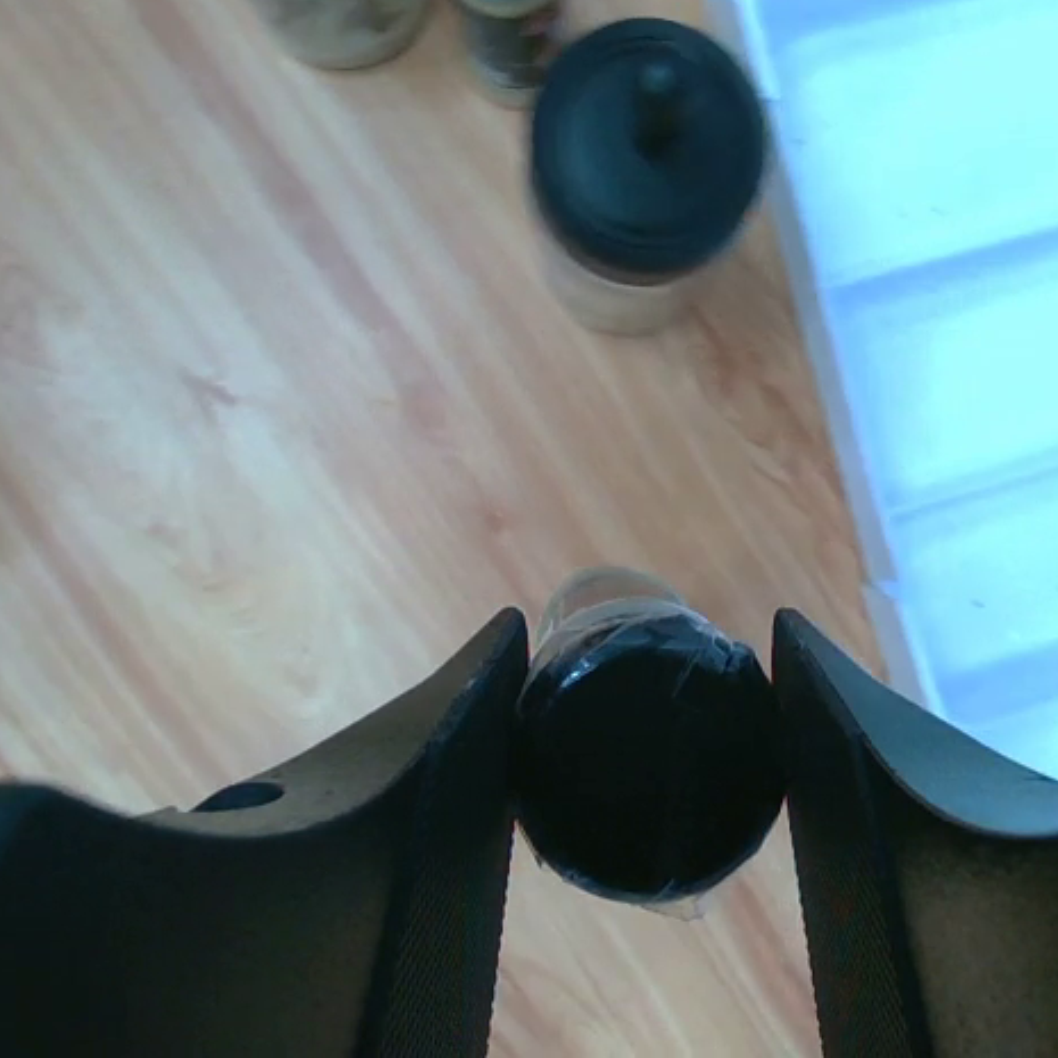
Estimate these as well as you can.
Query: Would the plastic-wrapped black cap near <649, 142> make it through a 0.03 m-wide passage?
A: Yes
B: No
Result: B: No
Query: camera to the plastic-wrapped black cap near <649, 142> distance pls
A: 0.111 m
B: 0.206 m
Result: B: 0.206 m
